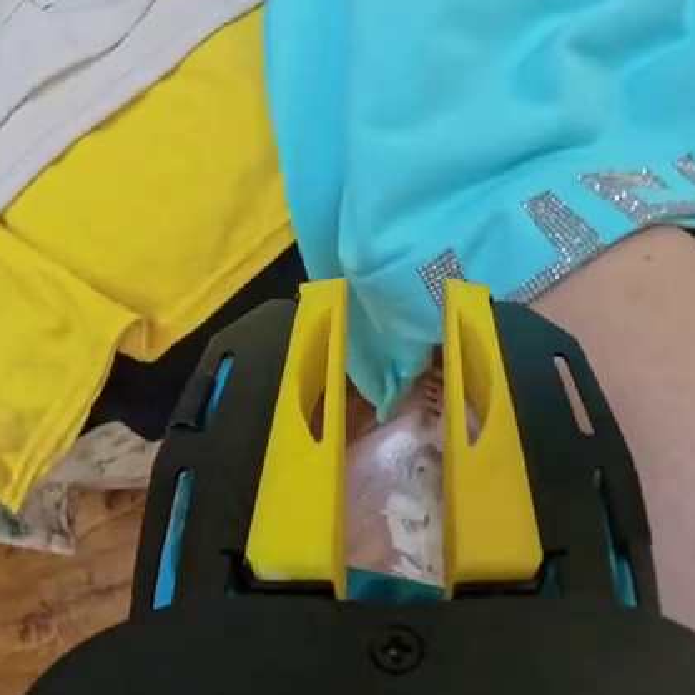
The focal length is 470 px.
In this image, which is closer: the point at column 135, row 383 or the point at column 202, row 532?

the point at column 202, row 532

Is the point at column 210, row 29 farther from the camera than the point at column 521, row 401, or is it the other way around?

the point at column 210, row 29

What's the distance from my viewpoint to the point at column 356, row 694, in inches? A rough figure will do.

2 inches

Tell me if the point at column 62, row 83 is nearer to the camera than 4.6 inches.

no

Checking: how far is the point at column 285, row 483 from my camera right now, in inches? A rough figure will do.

3 inches

